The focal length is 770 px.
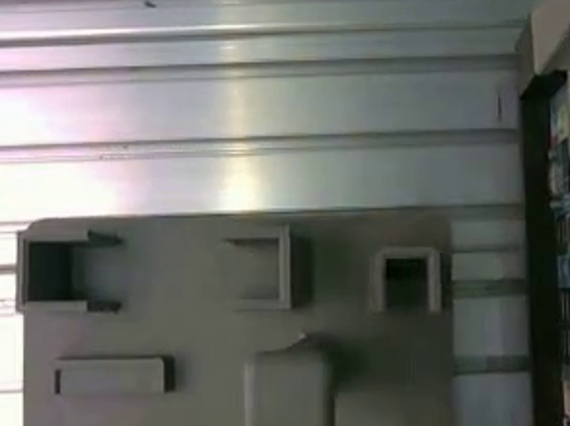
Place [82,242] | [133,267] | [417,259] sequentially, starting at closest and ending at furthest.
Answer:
1. [417,259]
2. [82,242]
3. [133,267]

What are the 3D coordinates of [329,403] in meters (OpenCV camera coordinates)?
(0.015, 0.063, 0.251)

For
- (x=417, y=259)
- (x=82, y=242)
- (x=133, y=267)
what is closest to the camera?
(x=417, y=259)

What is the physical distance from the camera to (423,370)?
15.03 inches

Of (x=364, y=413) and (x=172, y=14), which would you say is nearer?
(x=364, y=413)

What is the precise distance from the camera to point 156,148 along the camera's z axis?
41.5cm

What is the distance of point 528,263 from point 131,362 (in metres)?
0.202

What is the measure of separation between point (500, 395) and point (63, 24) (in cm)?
29.8

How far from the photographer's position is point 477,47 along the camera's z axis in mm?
399

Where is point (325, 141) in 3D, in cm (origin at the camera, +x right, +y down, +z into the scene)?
(2.2, -3.7, 40.5)

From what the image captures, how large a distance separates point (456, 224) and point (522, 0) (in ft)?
0.406

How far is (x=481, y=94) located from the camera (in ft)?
1.302

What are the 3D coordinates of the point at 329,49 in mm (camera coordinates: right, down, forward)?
(24, -85, 409)

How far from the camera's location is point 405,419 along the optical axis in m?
0.380

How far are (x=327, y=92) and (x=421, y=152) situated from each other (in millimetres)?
58

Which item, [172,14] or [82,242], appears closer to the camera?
[82,242]

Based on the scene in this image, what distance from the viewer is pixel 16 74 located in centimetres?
43.0

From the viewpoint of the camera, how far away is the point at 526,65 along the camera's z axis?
1.192ft

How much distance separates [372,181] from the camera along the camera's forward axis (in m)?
0.399

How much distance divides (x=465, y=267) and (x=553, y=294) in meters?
0.047

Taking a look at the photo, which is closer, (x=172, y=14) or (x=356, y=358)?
(x=356, y=358)

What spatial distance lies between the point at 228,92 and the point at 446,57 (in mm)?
115

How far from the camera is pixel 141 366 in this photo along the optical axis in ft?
1.270
